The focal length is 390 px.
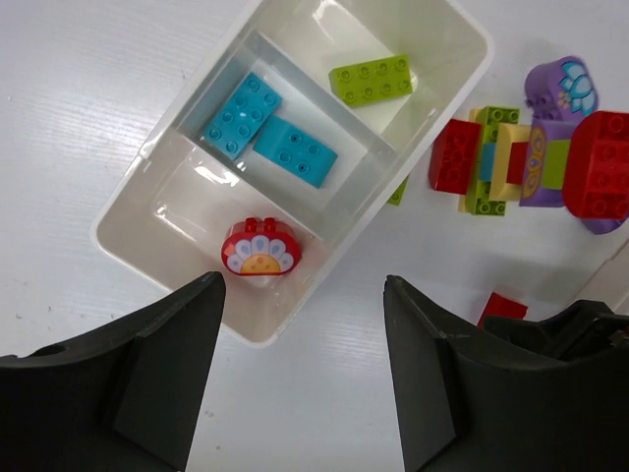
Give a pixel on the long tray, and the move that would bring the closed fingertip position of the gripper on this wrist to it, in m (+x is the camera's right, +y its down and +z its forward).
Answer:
(150,165), offset (-0.103, -0.066, 0.106)

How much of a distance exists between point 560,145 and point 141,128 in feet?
1.020

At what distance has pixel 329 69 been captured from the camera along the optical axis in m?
0.326

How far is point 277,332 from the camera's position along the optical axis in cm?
27.2

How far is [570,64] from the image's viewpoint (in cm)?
32.8

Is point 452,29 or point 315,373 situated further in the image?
point 315,373

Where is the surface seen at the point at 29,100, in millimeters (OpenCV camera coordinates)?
(-222, -108, 298)

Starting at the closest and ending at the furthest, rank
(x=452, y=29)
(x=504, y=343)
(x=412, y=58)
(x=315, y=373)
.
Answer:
(x=504, y=343), (x=452, y=29), (x=412, y=58), (x=315, y=373)

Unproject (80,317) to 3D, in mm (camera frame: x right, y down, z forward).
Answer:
(-207, 68, 338)

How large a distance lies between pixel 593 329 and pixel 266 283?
248 millimetres

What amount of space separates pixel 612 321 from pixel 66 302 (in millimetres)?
414

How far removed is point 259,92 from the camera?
0.301 meters

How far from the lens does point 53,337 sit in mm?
338

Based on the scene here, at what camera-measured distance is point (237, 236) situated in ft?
1.022

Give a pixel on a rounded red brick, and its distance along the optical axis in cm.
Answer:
(260,251), 31.6 cm

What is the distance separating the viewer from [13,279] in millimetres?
323

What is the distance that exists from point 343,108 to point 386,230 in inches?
5.16

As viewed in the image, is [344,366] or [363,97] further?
[344,366]

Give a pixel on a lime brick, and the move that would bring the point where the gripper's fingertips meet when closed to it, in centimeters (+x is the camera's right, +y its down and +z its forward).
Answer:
[372, 80], offset (5.4, -14.6, 16.4)

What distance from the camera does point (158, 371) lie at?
0.298 feet
